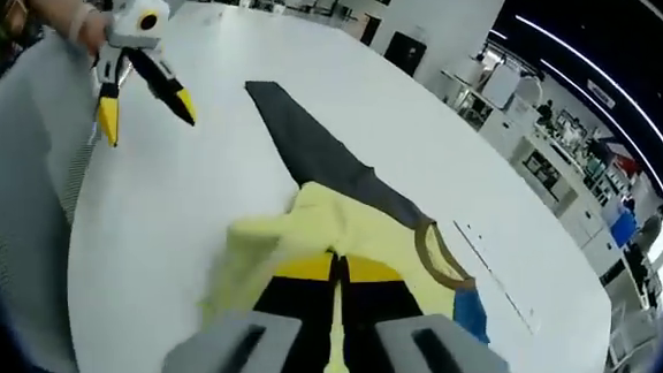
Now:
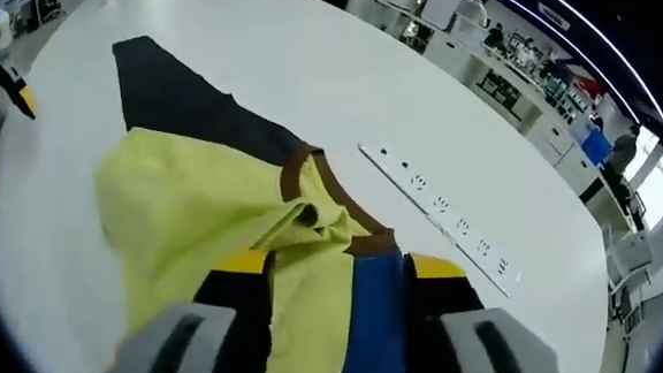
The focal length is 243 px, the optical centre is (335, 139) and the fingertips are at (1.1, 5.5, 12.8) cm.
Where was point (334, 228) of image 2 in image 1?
[445, 274]
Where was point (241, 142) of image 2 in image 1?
[387, 208]
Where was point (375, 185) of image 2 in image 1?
[464, 249]
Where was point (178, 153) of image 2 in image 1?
[347, 211]
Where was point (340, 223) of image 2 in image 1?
[448, 272]
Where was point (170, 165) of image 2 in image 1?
[345, 219]
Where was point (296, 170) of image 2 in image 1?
[423, 235]
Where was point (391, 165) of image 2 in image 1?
[472, 236]
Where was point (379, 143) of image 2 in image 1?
[465, 219]
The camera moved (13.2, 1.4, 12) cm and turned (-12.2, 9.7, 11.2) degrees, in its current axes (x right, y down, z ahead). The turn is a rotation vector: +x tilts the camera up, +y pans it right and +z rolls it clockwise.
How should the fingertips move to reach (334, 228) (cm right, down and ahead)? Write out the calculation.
In image 1: (445, 274)
Lens distortion: too large to triangulate
Estimated depth ≈ 16.8 cm
Right of the camera ≈ -0.1 cm
Down from the camera ≈ 6.5 cm
From the fingertips = (right, down, depth) - fingertips = (-0.1, 6.5, 16.8) - (1.1, 5.5, 12.8) = (-1.2, 1.0, 4.0) cm
Is that point where the fingertips would close? no
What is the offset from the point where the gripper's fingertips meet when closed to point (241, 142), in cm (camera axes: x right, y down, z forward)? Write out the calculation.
In image 1: (387, 208)
Lens distortion: too large to triangulate
Estimated depth ≈ 25.3 cm
Right of the camera ≈ -10.4 cm
Down from the camera ≈ 0.3 cm
From the fingertips = (right, down, depth) - fingertips = (-10.4, 0.3, 25.3) - (1.1, 5.5, 12.8) = (-11.5, -5.2, 12.5) cm
Is that point where the fingertips would close? no
